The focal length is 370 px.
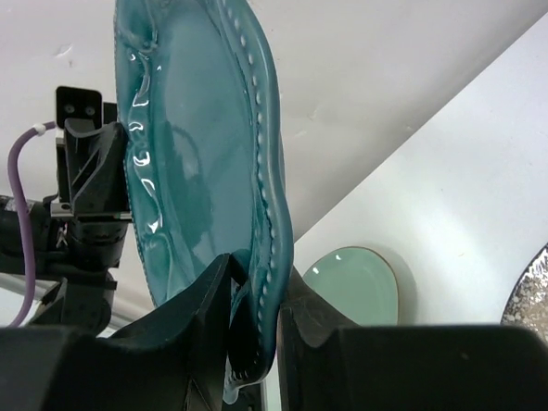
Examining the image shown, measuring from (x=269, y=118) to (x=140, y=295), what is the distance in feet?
2.530

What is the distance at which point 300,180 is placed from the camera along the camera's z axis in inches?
24.81

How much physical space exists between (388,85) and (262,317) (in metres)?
0.506

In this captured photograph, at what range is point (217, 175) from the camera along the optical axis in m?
0.176

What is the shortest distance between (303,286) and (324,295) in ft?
1.358

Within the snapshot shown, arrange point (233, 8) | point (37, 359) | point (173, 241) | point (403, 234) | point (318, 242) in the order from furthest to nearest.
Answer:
point (318, 242) → point (403, 234) → point (173, 241) → point (233, 8) → point (37, 359)

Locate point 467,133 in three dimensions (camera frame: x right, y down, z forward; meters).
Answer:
(0.236, -0.088, 0.450)

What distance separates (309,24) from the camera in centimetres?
48.5

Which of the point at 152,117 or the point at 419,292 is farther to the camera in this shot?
the point at 419,292

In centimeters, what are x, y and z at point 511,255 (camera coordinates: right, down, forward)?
(21.6, 4.6, 33.4)

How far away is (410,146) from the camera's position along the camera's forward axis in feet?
1.722

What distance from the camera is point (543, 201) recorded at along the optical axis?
0.335 metres

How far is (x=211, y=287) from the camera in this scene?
0.105 metres

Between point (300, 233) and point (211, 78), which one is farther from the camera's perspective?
point (300, 233)

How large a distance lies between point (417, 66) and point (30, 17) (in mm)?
520

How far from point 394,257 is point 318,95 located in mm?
259

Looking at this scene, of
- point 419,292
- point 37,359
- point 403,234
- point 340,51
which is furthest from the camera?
point 340,51

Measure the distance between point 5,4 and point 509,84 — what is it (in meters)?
0.627

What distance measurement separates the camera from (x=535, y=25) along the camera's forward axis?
1.484ft

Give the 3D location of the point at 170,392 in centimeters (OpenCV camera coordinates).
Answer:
(-1.7, 3.1, 6.0)

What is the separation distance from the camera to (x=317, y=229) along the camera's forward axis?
610 millimetres

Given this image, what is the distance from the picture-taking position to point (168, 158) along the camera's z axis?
22.4 centimetres

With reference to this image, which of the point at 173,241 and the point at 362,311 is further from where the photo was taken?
the point at 362,311
